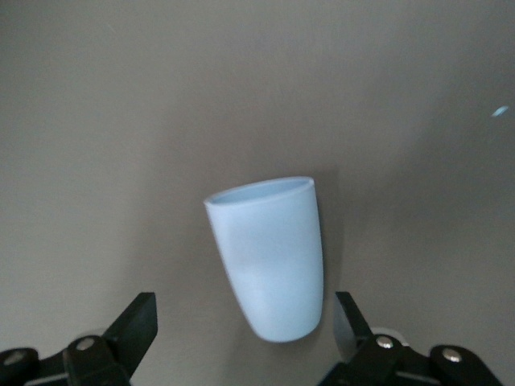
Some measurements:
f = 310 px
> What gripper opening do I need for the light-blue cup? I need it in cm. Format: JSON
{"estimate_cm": 7.0}
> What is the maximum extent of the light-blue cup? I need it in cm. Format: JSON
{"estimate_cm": 12.3}
